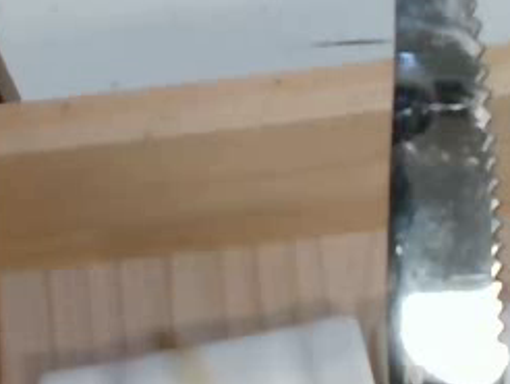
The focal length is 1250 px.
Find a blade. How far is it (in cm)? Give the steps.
Position in the image: (446, 335)
Edge pixels: (391, 252), (497, 250)
Size in pixels = √((497 - 391)² + (252 - 250)²) = 106 px
True size ≈ 1.4 cm
Distance from the camera = focal length · true size / size in pixels = 1250 · 1.4 / 106 = 16.5 cm
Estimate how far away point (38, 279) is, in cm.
41.0
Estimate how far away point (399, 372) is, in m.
0.170
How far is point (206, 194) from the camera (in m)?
0.369
